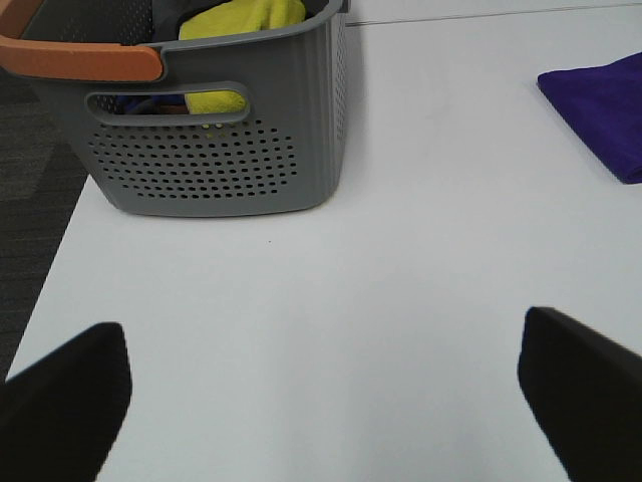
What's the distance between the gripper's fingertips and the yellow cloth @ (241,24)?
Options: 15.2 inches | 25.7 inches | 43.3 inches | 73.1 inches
15.2 inches
